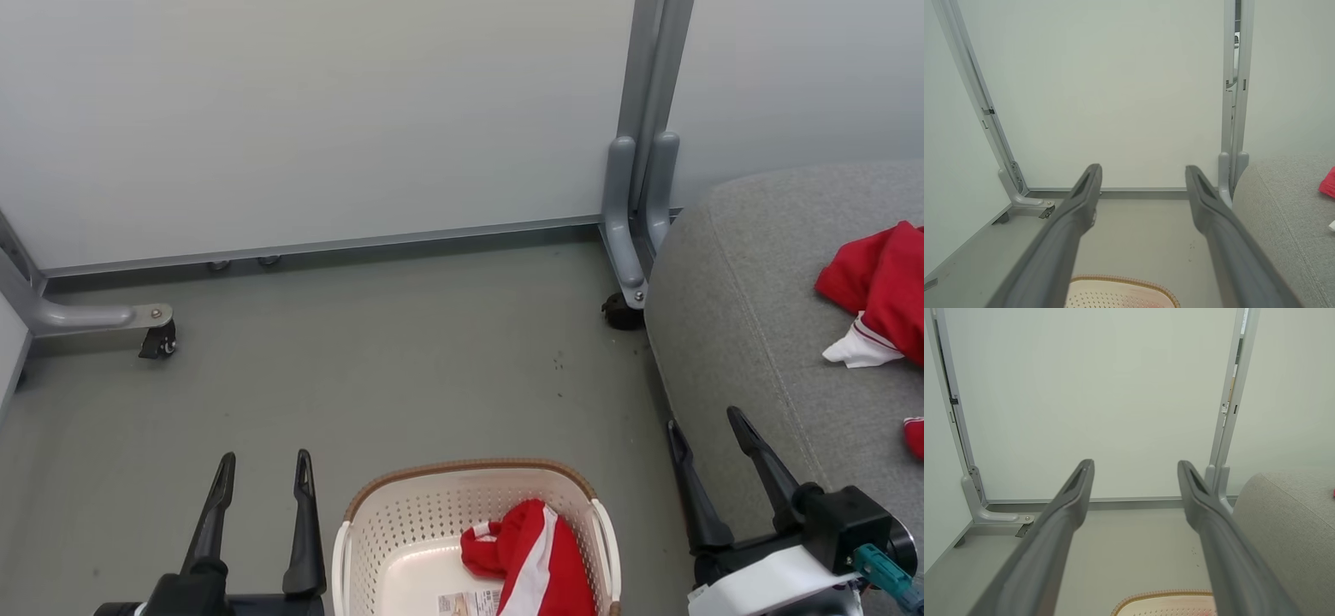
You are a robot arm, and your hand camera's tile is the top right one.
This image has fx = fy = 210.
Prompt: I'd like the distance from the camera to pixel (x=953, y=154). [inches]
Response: Roughly 29.0 inches.

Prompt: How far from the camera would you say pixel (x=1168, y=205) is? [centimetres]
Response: 90.4 centimetres, roughly.

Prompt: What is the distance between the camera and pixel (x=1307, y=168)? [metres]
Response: Maybe 0.409 metres.

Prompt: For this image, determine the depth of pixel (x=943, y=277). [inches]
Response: Looks like 29.2 inches.

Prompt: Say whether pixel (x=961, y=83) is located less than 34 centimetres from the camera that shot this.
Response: nope

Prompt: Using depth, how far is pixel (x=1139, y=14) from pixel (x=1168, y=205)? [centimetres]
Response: About 72.9 centimetres apart.

